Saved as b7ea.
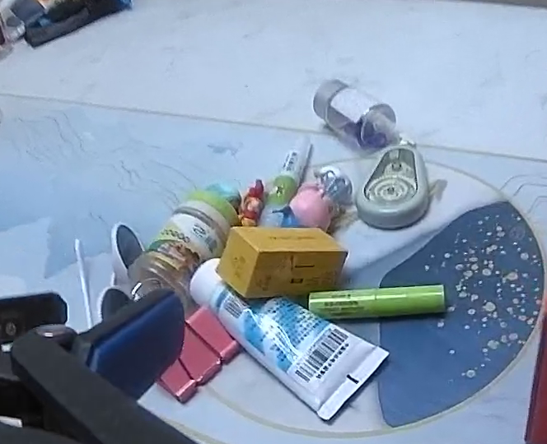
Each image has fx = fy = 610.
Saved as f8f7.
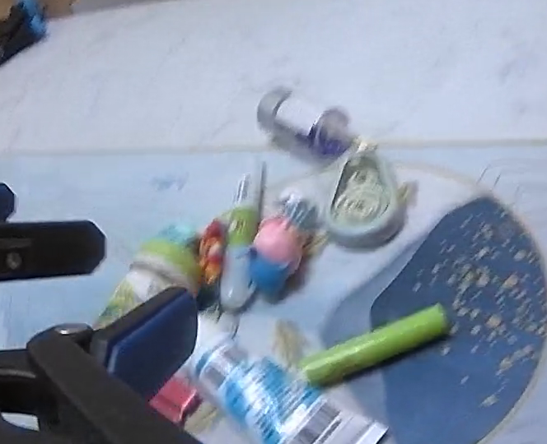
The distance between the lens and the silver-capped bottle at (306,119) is 43.7 cm.
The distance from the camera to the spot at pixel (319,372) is 31.6 cm.
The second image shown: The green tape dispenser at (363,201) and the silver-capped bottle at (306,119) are 8.2 cm apart.
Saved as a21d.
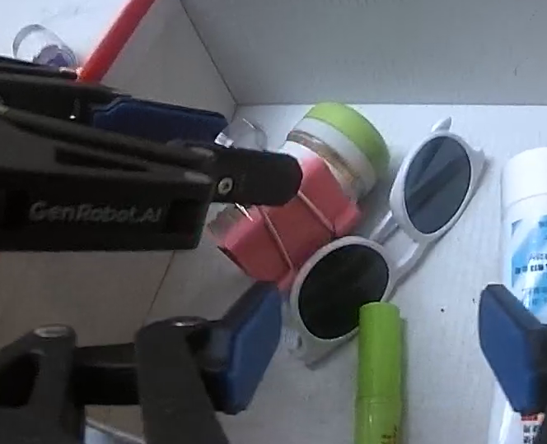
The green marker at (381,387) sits 21.6 cm from the camera.
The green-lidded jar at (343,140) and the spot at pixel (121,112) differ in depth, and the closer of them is the spot at pixel (121,112).
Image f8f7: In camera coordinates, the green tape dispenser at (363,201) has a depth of 39.4 cm.
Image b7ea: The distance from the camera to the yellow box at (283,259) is 34.8 cm.
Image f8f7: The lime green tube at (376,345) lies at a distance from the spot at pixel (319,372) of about 3.3 cm.
